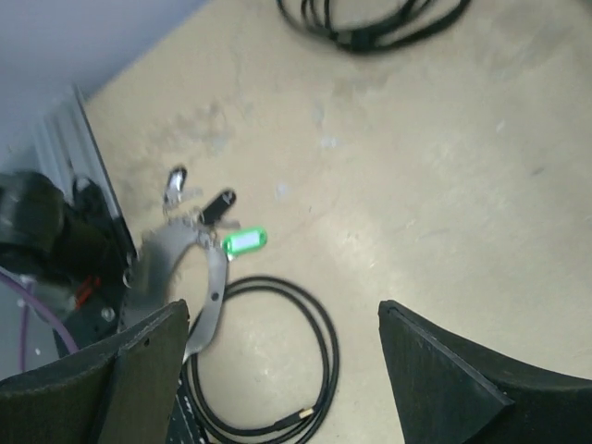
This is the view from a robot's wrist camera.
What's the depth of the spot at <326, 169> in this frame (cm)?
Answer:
41.1 cm
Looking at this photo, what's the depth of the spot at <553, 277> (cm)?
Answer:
30.8 cm
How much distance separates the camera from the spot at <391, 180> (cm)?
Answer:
38.3 cm
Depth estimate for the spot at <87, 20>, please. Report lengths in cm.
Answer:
54.9 cm
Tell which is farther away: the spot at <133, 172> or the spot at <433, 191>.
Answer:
the spot at <133, 172>
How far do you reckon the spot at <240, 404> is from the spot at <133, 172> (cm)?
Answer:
31.7 cm
